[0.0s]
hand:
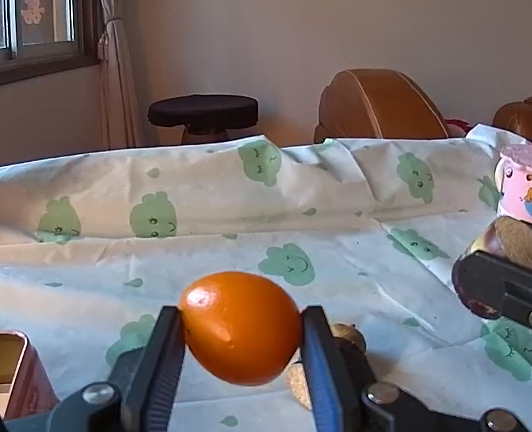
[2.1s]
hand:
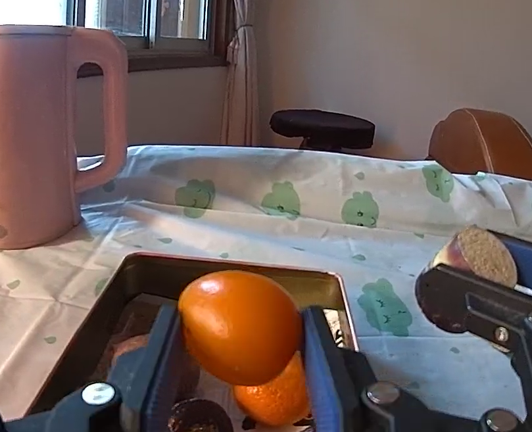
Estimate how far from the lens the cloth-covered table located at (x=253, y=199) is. approx. 455 mm
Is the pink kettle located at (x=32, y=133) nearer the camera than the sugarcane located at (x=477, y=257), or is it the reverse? the sugarcane
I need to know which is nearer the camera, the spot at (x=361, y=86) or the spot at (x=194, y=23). the spot at (x=194, y=23)
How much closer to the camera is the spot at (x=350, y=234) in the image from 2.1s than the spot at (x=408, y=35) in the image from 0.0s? 1804 mm
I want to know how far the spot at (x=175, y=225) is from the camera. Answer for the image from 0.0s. approx. 366 mm
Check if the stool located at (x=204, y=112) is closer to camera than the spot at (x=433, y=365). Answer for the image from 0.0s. no
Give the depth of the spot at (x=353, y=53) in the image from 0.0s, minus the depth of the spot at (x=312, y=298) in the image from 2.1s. 2028 mm
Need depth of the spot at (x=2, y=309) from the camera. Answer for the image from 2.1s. approx. 251 mm
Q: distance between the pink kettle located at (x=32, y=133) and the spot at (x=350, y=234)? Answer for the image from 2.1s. approx. 337 mm
